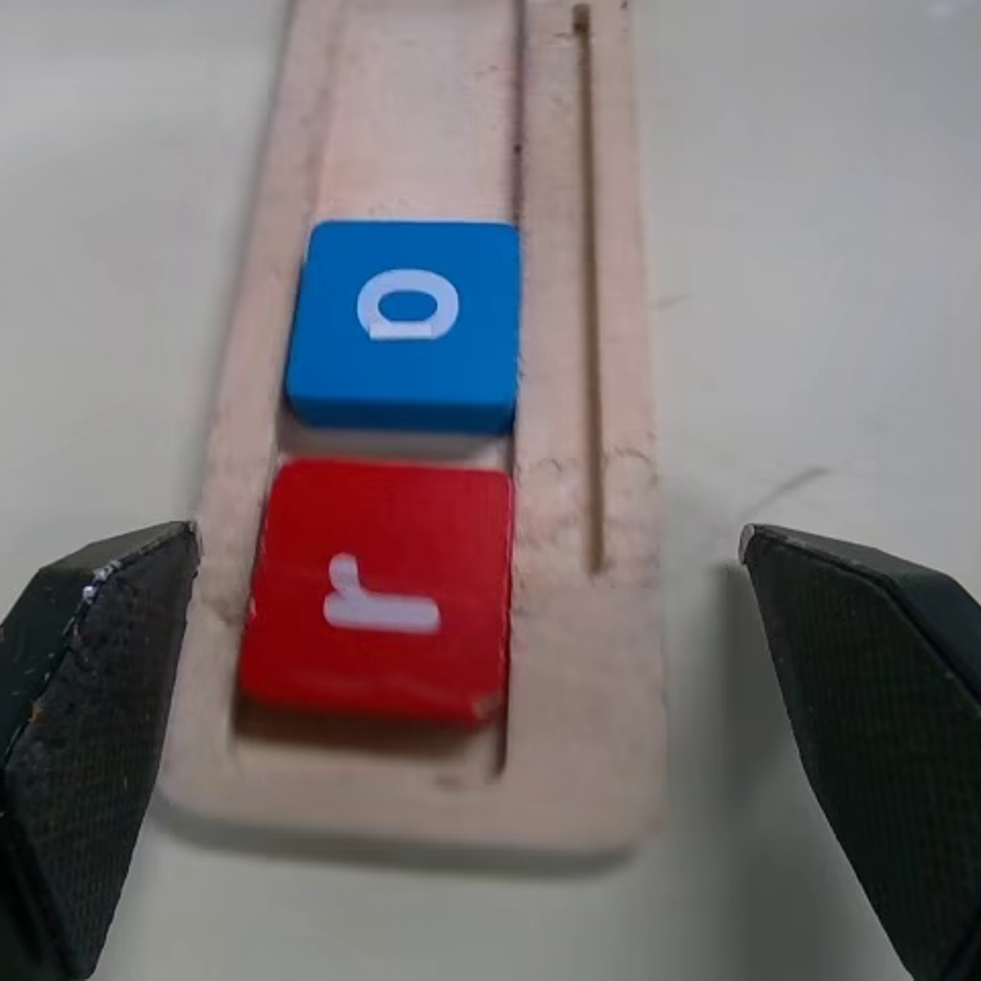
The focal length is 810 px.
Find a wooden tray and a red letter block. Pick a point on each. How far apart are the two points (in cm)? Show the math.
Wooden tray: pixel (603, 677), depth ≈ 9.6 cm
Red letter block: pixel (381, 589), depth ≈ 9.7 cm
Gap across the image ≈ 2.8 cm
Depth gap = 9.7 - 9.6 = 0.1 cm
Distance = sqrt(gap across the image^2 + depth gap^2) = sqrt(2.8^2 + 0.1^2) = 2.8 cm
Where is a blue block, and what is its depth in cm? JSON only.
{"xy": [403, 325], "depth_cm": 11.2}
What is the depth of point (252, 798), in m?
0.09
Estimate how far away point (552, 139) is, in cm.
13.0
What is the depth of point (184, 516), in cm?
10.8
